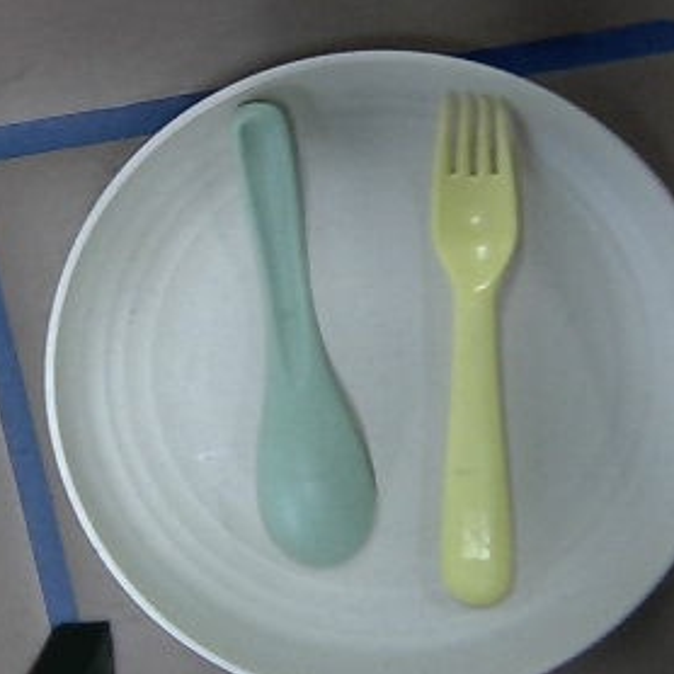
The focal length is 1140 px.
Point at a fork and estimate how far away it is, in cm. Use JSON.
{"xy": [476, 364], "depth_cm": 34.6}
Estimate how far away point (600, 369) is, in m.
0.364
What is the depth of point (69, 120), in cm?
34.2
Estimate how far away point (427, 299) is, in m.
0.358
